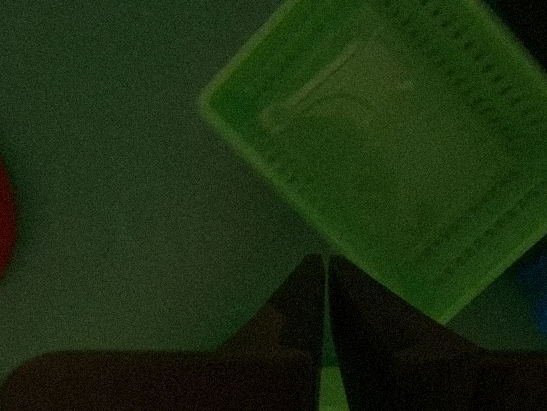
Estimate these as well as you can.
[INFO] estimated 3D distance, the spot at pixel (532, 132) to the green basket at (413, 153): 5.9cm
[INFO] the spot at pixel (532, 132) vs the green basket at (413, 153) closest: The spot at pixel (532, 132)
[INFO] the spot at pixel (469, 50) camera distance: 17.4cm
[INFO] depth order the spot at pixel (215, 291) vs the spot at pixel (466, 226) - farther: The spot at pixel (215, 291)
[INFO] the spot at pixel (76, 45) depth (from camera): 22.9cm
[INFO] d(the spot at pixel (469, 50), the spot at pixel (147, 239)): 20.8cm
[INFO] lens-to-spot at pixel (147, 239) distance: 24.6cm
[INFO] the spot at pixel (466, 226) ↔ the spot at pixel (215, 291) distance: 15.7cm
